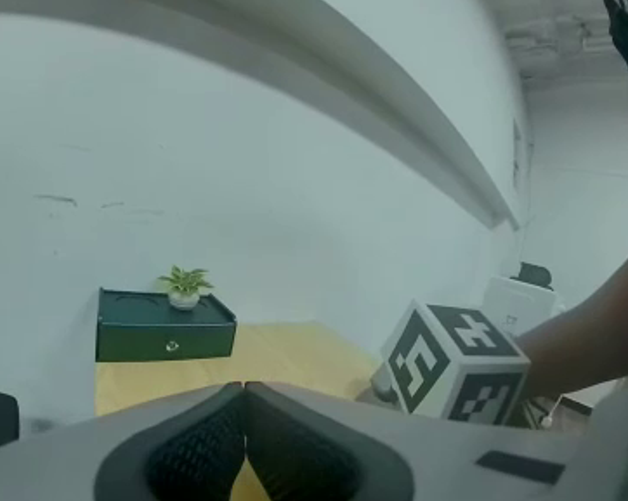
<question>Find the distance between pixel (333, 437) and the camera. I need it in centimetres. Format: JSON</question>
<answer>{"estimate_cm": 6.8}</answer>
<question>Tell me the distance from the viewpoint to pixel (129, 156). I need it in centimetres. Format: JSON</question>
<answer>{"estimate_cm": 37.8}</answer>
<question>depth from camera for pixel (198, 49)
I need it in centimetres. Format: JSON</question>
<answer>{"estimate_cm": 42.2}</answer>
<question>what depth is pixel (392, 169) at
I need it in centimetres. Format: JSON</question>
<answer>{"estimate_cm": 92.0}</answer>
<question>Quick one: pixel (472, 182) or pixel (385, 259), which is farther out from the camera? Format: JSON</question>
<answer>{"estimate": "pixel (472, 182)"}</answer>
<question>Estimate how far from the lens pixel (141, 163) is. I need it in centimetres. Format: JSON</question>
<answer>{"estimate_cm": 39.6}</answer>
